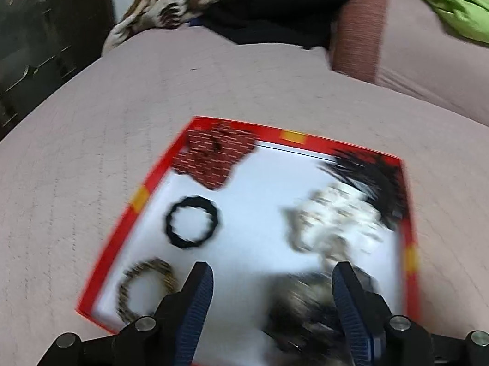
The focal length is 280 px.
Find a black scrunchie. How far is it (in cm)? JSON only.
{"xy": [189, 202], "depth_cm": 27.3}
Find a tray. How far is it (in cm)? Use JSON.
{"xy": [248, 250], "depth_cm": 24.9}
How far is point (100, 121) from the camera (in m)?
0.38
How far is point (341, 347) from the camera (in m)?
0.16
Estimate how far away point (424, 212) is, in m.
0.30
